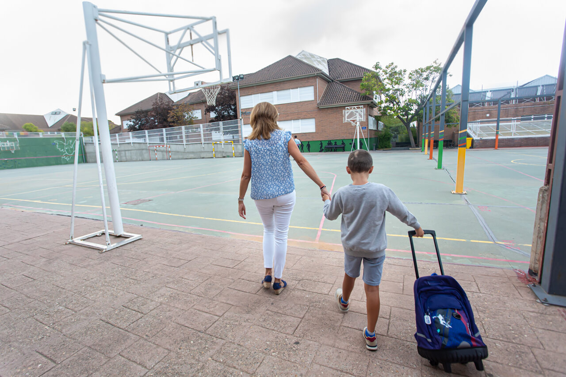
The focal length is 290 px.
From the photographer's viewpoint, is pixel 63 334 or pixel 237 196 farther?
pixel 237 196

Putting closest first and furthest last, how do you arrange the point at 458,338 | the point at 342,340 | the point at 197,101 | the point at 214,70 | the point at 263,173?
1. the point at 458,338
2. the point at 342,340
3. the point at 263,173
4. the point at 214,70
5. the point at 197,101

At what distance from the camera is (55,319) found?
2531 millimetres

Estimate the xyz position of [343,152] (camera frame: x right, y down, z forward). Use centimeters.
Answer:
(534, -315, 2569)

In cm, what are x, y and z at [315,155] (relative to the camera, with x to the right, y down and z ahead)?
(258, -256, 2289)

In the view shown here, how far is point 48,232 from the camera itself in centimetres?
516

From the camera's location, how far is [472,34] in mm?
6082

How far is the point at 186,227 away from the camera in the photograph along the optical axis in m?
5.20

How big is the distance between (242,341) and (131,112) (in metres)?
52.4

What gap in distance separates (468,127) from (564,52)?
1188 inches

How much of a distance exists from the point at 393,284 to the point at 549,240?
1.32m

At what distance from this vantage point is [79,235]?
492 centimetres

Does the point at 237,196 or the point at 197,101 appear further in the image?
the point at 197,101

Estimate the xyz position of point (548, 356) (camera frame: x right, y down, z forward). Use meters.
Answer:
(1.70, 1.08, 1.87)

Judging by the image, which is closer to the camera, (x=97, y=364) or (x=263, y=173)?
(x=97, y=364)

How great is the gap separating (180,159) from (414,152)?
20.6 meters

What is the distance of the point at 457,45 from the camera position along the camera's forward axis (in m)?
7.16

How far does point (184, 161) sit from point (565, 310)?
2270 cm

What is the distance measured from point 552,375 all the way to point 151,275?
136 inches

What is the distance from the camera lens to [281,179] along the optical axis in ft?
8.70

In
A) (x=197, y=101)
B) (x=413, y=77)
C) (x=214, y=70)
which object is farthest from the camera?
(x=197, y=101)

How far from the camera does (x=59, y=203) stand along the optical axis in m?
7.89

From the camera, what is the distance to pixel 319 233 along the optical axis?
4.58 m
